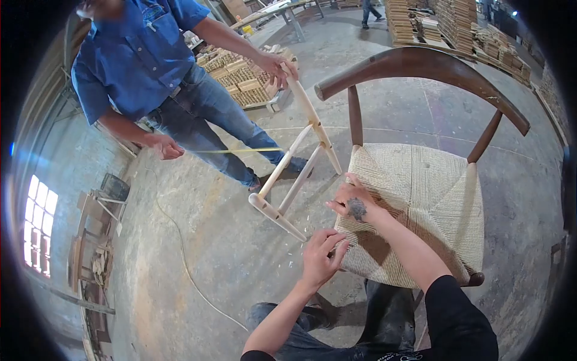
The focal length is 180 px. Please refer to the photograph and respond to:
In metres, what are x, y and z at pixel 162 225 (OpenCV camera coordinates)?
(-1.407, 0.382, 1.569)

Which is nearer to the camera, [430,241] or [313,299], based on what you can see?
[430,241]

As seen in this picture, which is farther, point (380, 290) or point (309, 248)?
point (380, 290)

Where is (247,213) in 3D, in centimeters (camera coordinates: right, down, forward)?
(-30.6, 15.9, 119.0)

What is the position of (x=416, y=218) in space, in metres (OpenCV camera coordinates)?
(0.338, 0.079, 0.423)

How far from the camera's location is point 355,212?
0.43 meters

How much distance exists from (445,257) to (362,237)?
0.822 ft

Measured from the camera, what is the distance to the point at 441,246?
35.2 cm

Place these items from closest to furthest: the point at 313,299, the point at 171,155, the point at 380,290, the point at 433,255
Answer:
the point at 433,255
the point at 380,290
the point at 171,155
the point at 313,299

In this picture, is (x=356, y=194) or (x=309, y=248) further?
(x=356, y=194)

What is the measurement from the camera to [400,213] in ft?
1.46

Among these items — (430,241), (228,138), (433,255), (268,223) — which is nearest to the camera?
(433,255)

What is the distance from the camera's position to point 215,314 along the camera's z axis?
3.126 feet

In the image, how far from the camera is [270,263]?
0.98 meters

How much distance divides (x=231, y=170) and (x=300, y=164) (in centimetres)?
42.2

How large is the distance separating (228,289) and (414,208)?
1.11 meters

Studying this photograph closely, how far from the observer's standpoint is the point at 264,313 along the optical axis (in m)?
0.41

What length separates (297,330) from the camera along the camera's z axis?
1.349 feet

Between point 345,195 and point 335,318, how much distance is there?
0.68 meters

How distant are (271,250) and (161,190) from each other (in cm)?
177.4

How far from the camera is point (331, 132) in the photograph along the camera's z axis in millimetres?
1171

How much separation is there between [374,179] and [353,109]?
0.21 m

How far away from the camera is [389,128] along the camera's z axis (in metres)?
1.09
